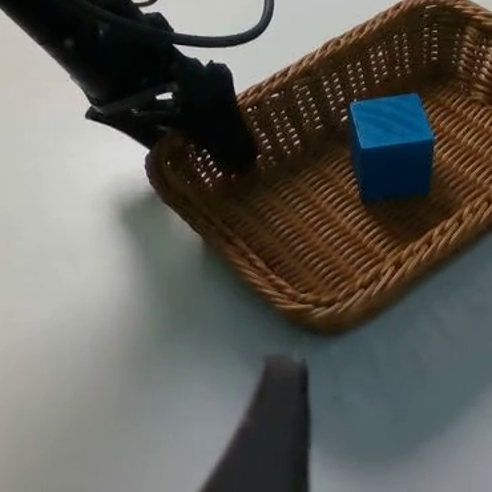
Prompt: To pick up the blue cube, how wide is it across?
A) 5 centimeters
B) 3 centimeters
Response: A

Prompt: Work out how far the blue cube is from the camera's viewpoint.
A) 54 centimeters
B) 101 centimeters
C) 16 centimeters
D) 29 centimeters
Response: A

